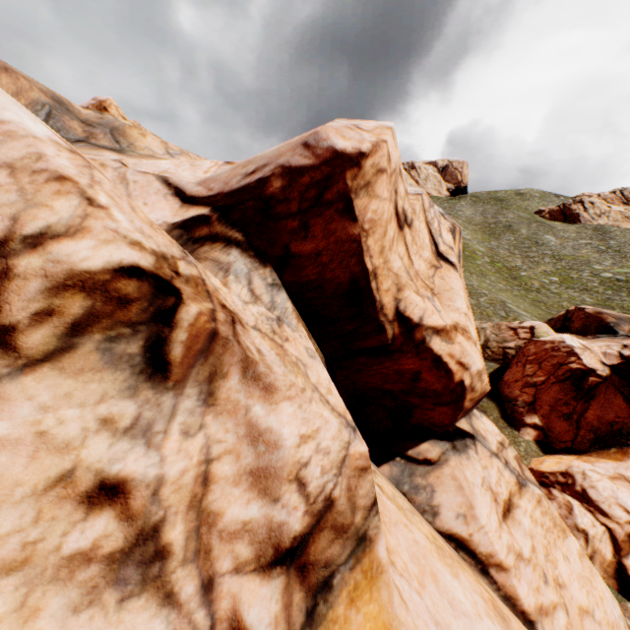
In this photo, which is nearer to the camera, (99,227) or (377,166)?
(99,227)

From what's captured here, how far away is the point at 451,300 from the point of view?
965cm

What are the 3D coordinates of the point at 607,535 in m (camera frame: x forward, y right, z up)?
(10.78, 10.02, -7.56)

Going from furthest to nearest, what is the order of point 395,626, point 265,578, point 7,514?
point 395,626, point 265,578, point 7,514

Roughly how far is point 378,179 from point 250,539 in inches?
261

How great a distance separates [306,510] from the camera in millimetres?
4543

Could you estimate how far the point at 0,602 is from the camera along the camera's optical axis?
9.09 ft

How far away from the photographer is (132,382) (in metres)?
3.77

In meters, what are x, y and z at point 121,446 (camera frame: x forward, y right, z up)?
(3.60, -2.21, -1.50)

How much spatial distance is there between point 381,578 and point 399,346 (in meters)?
4.46

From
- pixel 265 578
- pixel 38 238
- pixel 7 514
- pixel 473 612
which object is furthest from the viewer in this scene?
pixel 473 612

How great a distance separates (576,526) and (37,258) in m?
16.3

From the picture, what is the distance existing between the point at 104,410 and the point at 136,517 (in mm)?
1232

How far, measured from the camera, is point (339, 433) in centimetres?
519

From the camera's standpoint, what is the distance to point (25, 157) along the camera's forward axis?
3.82m

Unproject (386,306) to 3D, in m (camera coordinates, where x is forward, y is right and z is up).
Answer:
(7.45, 1.69, 0.20)

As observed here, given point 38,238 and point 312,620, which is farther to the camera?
point 312,620

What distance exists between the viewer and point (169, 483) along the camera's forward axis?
3752mm

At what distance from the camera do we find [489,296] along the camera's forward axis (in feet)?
104

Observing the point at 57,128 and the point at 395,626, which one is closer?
the point at 395,626

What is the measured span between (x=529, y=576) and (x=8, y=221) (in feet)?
41.4

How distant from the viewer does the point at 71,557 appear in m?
3.17

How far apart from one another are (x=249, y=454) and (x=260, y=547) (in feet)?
3.76
